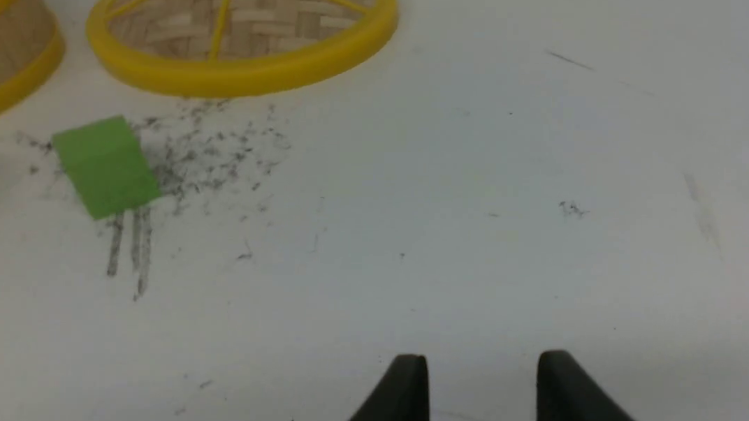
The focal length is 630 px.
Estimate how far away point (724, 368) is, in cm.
25.8
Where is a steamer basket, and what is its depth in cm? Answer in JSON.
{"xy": [205, 35], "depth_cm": 41.1}
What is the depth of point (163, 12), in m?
0.430
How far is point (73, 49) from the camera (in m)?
0.447
